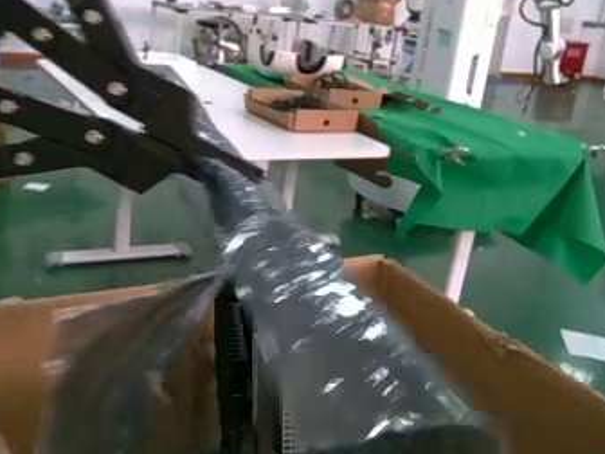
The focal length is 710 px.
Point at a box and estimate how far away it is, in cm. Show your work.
Location: (334, 118)
Endpoints: (245, 103), (357, 119)
Span in the image = sqrt((357 - 245)^2 + (119 - 103)^2) = 113 px
Physical span: about 28.1 cm
Distance = focal length * physical span / span in the image = 710 * 28.1 / 113 = 176.6 cm
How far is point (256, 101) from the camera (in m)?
1.75
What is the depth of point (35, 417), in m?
0.44
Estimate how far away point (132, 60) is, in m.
0.21
